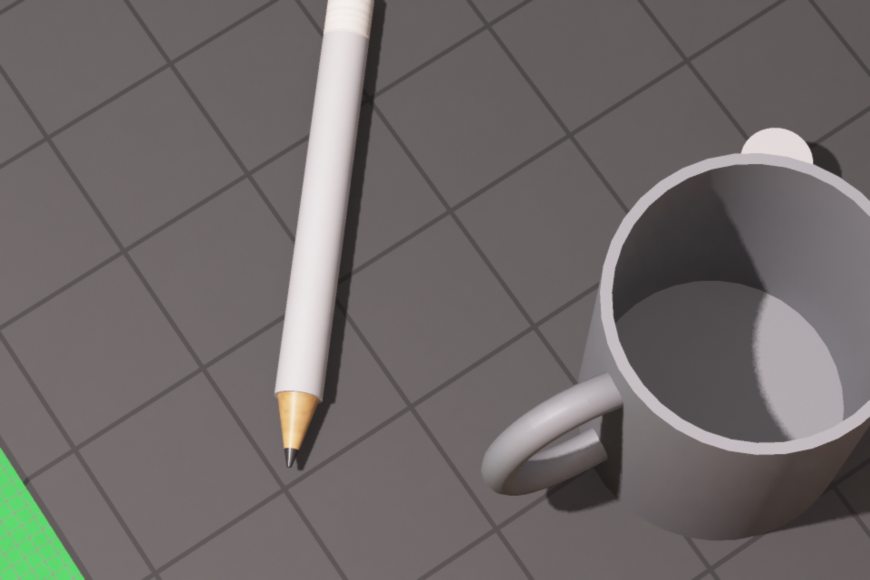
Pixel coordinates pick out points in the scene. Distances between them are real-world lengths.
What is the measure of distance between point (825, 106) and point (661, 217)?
116 mm

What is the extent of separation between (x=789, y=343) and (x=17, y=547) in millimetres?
719

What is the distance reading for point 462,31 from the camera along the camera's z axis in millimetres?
725

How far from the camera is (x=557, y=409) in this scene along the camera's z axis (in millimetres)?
599

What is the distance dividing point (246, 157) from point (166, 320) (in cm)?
5.6

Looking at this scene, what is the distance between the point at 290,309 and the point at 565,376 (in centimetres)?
8.2

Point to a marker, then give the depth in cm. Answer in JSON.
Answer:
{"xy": [322, 218], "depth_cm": 69.0}

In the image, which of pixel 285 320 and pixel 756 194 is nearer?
pixel 756 194

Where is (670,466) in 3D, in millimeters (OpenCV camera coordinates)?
(61, 46, 615)

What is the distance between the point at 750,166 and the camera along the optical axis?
60.8 centimetres

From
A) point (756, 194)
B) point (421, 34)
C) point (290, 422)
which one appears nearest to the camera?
point (756, 194)

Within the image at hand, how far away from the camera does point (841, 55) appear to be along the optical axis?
2.371ft

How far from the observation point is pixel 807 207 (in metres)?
0.625

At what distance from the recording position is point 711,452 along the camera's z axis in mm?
589

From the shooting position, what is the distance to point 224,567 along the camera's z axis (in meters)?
0.671

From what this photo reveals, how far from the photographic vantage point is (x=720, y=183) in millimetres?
618

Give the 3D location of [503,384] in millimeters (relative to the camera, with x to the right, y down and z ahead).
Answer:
(20, 28, 689)

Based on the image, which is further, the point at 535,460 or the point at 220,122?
the point at 220,122
